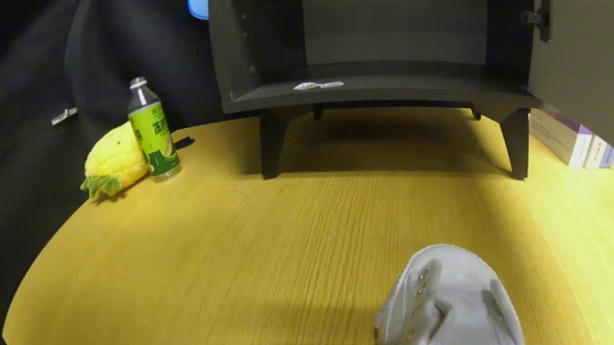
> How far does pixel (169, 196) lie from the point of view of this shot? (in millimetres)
Close to 432 mm.
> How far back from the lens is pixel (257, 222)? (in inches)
12.6 in from the camera.
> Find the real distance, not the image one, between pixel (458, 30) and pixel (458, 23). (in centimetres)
About 1.7 cm.
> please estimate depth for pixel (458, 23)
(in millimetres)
Maybe 433 mm.
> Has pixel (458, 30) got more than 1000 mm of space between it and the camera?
No.
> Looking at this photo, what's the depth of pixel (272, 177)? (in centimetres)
Pixel (272, 177) sits about 39.6 cm away.
